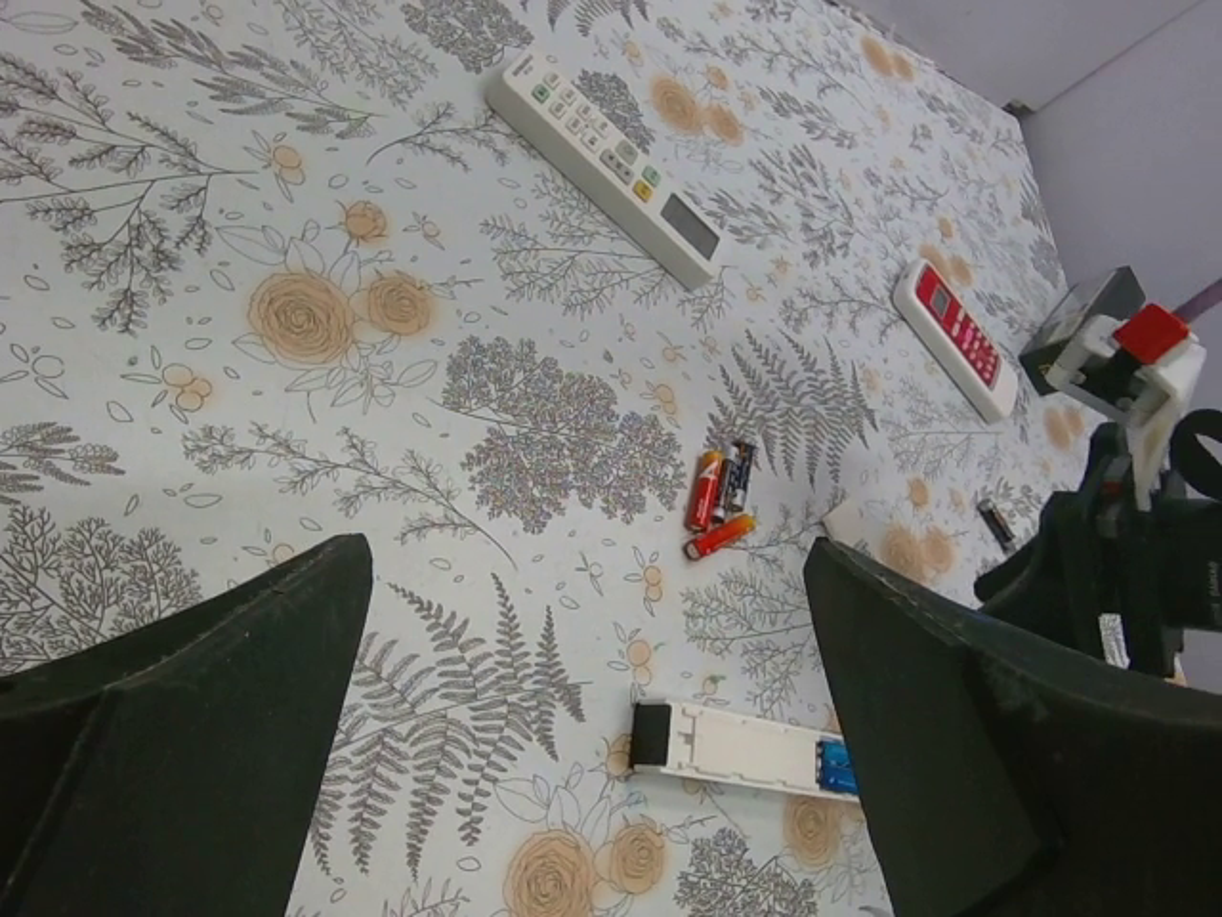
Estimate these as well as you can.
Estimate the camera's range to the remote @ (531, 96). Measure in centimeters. 36.5
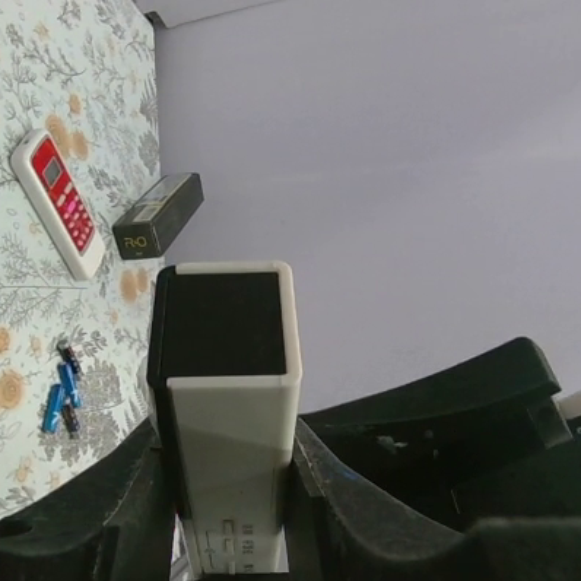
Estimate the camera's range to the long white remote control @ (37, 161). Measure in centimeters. 46.2
